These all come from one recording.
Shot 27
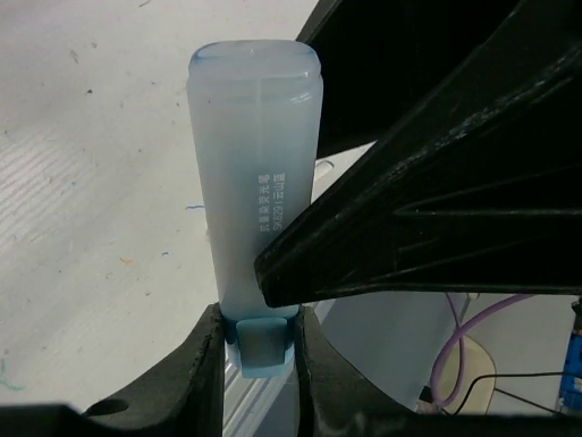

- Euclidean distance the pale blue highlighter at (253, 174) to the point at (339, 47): 6 cm
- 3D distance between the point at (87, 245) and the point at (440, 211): 25 cm
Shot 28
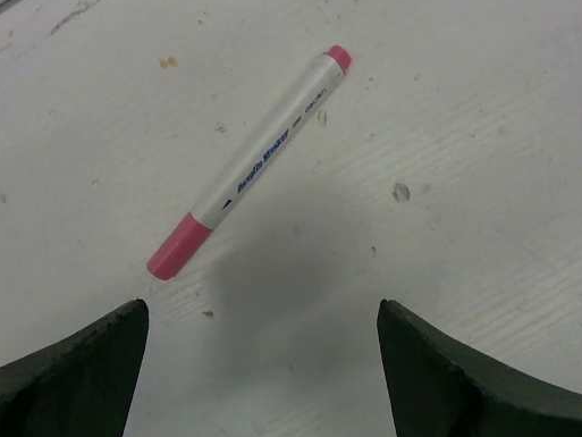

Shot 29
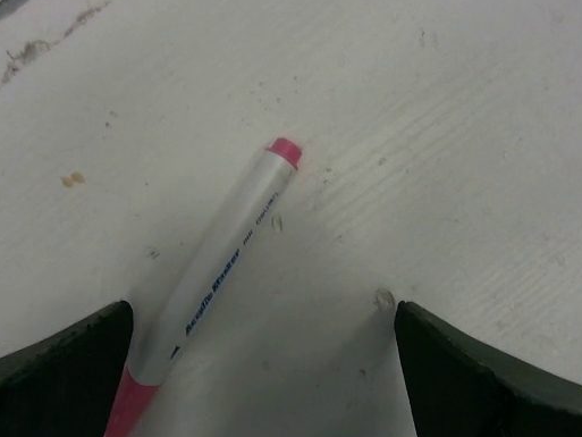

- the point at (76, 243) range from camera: 15 cm
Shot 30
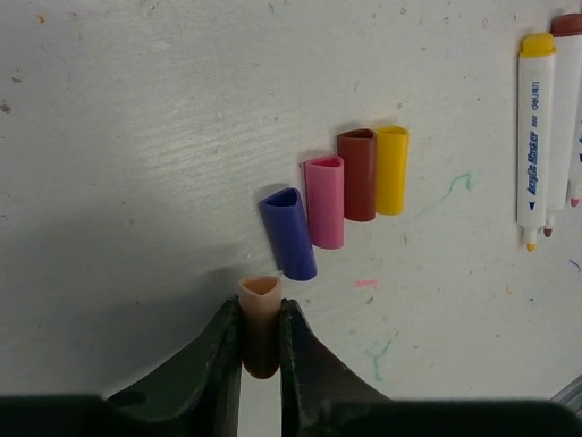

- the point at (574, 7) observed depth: 19 cm
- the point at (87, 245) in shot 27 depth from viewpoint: 28 cm
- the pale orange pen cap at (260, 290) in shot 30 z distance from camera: 13 cm
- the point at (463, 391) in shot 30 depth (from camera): 26 cm
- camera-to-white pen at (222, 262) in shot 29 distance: 14 cm
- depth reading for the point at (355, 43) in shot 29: 16 cm
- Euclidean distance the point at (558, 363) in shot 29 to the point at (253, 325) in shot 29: 11 cm
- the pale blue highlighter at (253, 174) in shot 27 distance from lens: 9 cm
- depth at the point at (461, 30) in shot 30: 16 cm
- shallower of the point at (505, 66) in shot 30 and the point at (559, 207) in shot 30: the point at (505, 66) in shot 30
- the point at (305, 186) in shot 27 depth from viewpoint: 10 cm
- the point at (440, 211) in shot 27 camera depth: 9 cm
